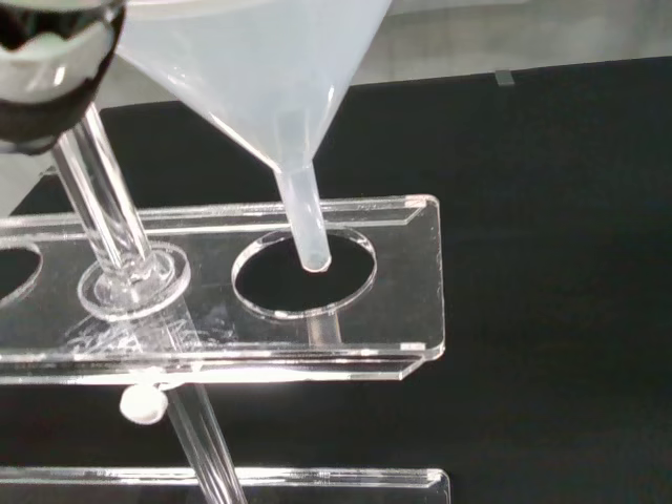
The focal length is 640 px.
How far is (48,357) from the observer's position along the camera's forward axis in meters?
0.185

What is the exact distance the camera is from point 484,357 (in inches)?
16.17

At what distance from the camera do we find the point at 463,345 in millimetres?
421

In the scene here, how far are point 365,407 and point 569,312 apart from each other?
15.5cm

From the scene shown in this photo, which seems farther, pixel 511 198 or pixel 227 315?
pixel 511 198

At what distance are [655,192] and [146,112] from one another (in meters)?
0.572

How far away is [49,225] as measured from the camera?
24.3cm

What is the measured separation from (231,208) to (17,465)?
10.23 inches

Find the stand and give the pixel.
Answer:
(411, 282)

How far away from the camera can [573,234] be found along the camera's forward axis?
1.640 ft

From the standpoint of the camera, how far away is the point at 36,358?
0.607ft

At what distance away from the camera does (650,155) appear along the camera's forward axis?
0.575 metres

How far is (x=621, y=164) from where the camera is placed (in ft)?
1.870

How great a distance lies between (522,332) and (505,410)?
66mm

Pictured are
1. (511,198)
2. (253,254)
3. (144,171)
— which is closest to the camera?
(253,254)

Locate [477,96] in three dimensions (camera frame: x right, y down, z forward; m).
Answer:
(0.153, -0.174, 0.713)

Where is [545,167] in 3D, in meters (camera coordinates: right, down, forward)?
(0.186, -0.077, 0.581)

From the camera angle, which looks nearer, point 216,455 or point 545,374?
point 216,455

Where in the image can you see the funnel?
[263, 74]
